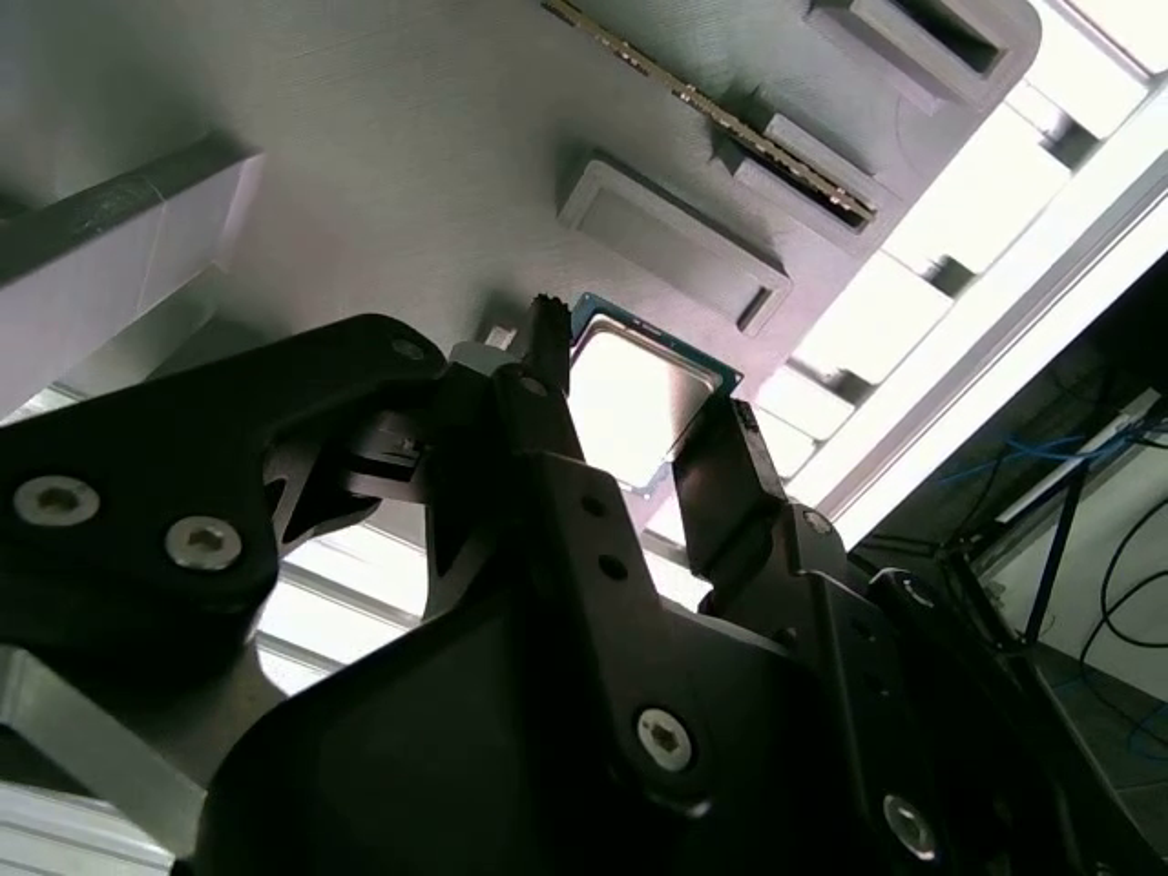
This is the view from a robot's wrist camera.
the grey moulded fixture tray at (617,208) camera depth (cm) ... 16.8
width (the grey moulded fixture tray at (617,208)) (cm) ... 1.7
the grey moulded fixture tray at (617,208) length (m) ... 0.058
